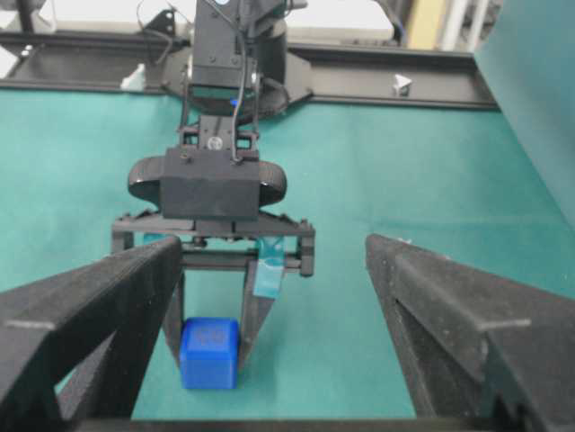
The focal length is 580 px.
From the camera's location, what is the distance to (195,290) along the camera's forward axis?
0.50 metres

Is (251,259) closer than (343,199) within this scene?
Yes

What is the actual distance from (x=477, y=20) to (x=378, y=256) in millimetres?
1666

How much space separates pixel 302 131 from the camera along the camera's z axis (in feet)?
2.31

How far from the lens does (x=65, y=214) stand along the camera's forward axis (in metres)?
0.55

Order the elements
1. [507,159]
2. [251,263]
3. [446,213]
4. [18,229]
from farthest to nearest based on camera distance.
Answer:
[507,159] → [446,213] → [18,229] → [251,263]

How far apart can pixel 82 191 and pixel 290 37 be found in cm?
51.6

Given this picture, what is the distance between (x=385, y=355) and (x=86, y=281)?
15.57 inches

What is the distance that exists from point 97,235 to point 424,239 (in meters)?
0.31

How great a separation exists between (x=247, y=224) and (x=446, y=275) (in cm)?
25.6

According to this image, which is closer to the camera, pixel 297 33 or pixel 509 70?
pixel 509 70

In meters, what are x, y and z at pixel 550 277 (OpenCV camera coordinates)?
(0.254, 0.050, 0.560)

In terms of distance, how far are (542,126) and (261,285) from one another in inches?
17.73

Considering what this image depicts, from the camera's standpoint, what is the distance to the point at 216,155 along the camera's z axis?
33.6 cm

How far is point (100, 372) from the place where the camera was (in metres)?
0.12

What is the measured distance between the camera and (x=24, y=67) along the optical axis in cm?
74.6

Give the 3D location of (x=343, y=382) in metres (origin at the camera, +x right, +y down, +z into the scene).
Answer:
(0.046, 0.121, 0.453)

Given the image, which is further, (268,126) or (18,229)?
(268,126)

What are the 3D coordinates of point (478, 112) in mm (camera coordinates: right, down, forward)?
(260, -151, 783)

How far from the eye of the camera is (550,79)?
0.66 meters

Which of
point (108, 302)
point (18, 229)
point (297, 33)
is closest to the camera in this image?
point (108, 302)

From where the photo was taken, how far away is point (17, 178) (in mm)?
579

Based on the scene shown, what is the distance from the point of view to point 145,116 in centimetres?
69.8
